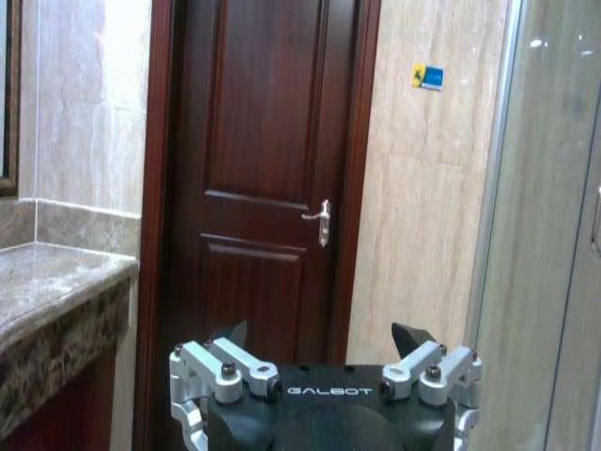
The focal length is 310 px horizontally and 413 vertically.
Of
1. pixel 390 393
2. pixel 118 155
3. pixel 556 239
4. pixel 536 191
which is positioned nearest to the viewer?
pixel 390 393

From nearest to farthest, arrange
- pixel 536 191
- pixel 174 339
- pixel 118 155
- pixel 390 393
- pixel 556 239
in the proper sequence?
pixel 390 393, pixel 556 239, pixel 536 191, pixel 118 155, pixel 174 339

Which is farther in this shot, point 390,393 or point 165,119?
point 165,119

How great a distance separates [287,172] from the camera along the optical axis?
4.068 feet

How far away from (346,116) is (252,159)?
40.2 centimetres

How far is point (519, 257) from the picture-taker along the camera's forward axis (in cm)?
105.5

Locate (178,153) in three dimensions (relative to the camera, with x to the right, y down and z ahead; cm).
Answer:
(-50.2, -22.0, 119.8)

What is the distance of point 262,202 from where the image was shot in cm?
123.7

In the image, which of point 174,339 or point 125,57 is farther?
point 174,339

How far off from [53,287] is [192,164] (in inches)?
22.16

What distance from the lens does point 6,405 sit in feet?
2.043

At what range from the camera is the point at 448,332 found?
121.6cm

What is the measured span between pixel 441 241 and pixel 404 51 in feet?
1.869

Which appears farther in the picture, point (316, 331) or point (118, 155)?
point (316, 331)

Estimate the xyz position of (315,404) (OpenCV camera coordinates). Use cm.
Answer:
(0.4, 5.4, 12.3)

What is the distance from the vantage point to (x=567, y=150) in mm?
915

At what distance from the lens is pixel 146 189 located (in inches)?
43.29

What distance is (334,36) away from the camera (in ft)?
4.033

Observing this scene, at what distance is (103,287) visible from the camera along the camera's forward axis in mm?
892

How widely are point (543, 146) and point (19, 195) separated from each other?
5.853 ft

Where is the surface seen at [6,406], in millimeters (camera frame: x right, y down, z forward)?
(-615, 275, 623)

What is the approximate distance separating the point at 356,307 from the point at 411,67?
726mm

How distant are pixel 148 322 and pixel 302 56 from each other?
97.0cm
